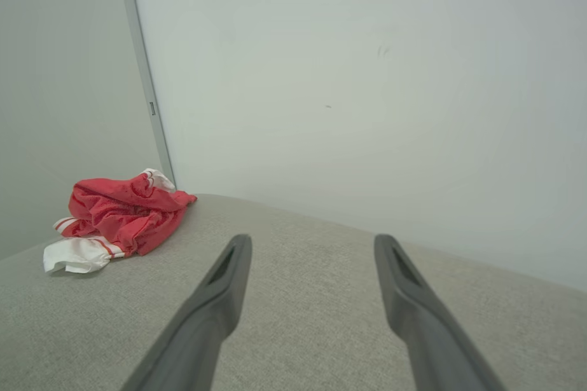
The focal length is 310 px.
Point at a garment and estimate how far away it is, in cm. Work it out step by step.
Pixel: (128, 212)
Edge pixels: (57, 231), (185, 209)
Size in the image = √((185 − 57)² + (231 − 209)²) = 130 px
Real size ≈ 18.8 cm
Distance from the camera = focal length × real size ÷ size in the image = 310 × 18.8 ÷ 130 = 44.8 cm
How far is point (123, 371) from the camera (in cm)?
24.5
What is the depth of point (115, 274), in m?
0.366
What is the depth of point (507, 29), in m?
0.410
